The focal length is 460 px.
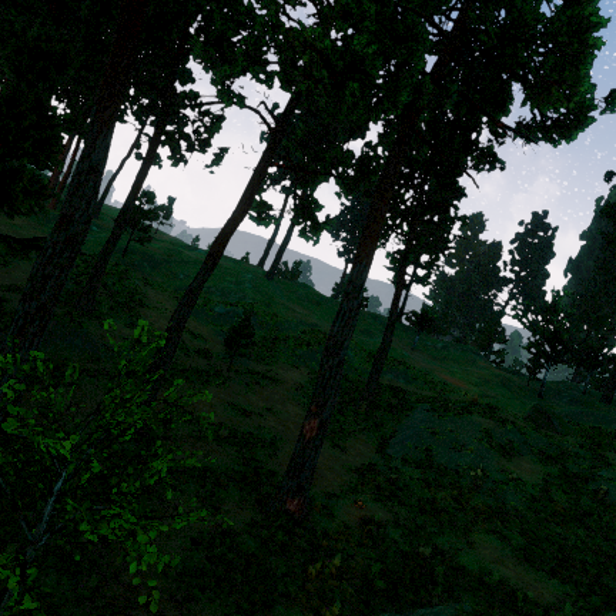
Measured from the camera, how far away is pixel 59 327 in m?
20.5

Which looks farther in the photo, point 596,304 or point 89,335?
point 596,304

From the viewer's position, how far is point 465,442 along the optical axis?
70.3 feet

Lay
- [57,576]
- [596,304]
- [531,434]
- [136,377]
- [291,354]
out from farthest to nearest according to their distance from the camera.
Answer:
[596,304]
[291,354]
[531,434]
[136,377]
[57,576]

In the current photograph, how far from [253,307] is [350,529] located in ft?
83.7

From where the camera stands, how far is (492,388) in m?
41.6

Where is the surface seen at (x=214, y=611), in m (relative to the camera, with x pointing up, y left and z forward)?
(-5.94, 1.84, 9.88)

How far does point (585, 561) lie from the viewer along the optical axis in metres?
14.6

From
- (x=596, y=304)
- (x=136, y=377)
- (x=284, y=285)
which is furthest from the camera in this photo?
(x=596, y=304)

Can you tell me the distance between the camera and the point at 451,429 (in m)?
22.5

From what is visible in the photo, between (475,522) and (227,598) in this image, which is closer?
(227,598)

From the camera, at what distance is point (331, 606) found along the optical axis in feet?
33.5

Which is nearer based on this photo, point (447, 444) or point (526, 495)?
point (526, 495)

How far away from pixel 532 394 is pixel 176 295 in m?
32.8

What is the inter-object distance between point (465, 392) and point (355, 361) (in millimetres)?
9480

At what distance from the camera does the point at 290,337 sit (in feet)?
120

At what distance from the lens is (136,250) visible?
42.4 metres

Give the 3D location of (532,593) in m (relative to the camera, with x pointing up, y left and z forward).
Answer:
(-6.53, -5.21, 11.30)

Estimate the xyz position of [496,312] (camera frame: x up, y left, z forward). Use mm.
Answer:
(-514, -27521, 66377)

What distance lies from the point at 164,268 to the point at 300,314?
43.4 ft

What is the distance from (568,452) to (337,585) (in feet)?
54.2

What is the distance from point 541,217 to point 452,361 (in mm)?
36487

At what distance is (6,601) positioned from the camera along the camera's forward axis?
22.6 feet
